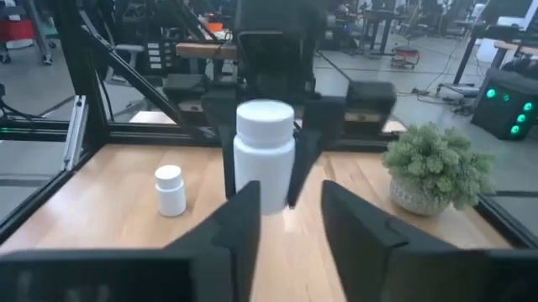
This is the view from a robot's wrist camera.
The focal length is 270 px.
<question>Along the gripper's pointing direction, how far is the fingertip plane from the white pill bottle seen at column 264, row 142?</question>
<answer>58 millimetres</answer>
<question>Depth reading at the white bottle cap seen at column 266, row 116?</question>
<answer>163 millimetres</answer>
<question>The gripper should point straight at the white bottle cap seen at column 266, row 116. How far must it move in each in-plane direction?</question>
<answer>12 millimetres to the left; 18 millimetres up</answer>
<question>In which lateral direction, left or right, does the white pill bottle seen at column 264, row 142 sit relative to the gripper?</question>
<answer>left</answer>
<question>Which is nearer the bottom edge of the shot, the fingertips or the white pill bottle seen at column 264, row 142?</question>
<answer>the fingertips</answer>
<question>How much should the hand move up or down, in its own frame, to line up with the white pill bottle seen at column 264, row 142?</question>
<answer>4 millimetres up</answer>
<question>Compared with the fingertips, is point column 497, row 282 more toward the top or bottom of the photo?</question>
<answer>bottom</answer>
